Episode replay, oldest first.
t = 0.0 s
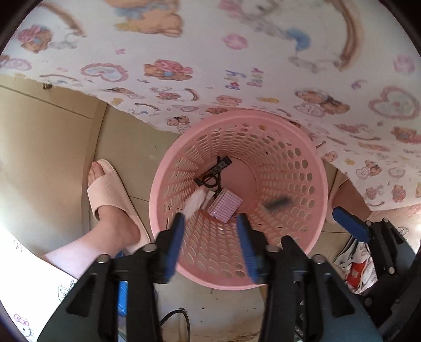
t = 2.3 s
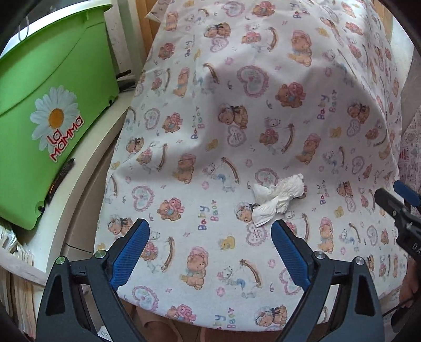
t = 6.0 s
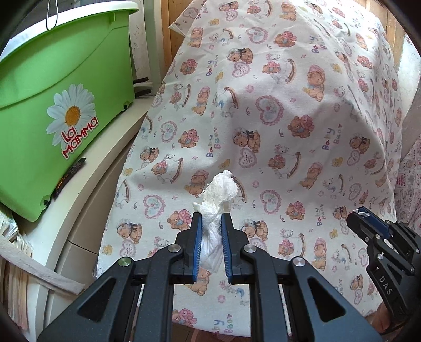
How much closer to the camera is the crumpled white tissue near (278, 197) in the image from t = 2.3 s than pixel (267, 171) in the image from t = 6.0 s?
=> 3.6cm
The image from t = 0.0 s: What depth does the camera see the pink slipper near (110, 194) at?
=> about 32.6cm
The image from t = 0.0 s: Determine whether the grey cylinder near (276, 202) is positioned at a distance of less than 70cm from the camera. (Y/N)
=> Y
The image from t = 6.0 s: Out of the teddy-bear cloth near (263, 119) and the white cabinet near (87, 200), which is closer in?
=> the teddy-bear cloth
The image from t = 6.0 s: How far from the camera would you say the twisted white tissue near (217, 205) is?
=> about 11.8cm
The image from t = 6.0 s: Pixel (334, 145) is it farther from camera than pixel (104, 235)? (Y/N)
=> N
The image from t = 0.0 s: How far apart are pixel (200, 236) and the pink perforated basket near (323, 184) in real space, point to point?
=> about 22.6cm
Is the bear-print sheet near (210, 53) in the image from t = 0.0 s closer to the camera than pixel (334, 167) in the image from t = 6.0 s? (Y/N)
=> Y
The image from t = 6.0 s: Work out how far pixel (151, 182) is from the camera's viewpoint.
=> about 21.7cm
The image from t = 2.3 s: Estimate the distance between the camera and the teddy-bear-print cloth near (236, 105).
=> about 16.7cm
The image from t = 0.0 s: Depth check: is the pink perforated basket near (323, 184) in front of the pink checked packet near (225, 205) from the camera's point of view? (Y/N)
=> Y
